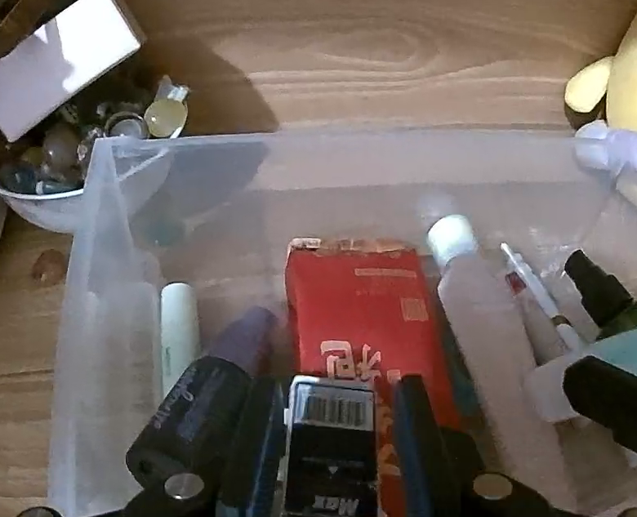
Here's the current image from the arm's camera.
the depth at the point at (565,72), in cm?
It's 33 centimetres away.
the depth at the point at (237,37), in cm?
It's 26 centimetres away.
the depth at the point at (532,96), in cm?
It's 34 centimetres away.
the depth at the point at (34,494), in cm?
It's 15 centimetres away.
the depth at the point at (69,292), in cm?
It's 12 centimetres away.
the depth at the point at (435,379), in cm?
It's 17 centimetres away.
